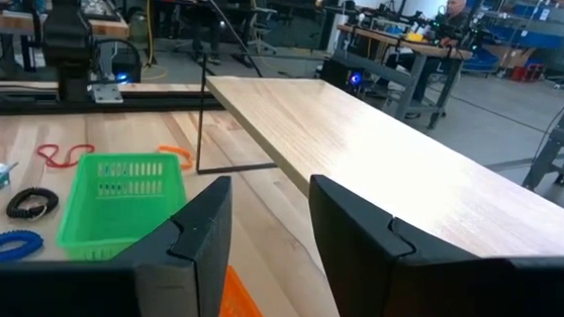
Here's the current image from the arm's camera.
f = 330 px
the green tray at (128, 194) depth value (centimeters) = 42
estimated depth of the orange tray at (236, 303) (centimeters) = 25
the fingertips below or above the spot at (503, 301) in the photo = above
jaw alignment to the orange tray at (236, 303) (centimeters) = left: 2 and down: 15
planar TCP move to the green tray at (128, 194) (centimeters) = left: 16 and down: 16
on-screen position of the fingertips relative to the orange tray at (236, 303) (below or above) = above
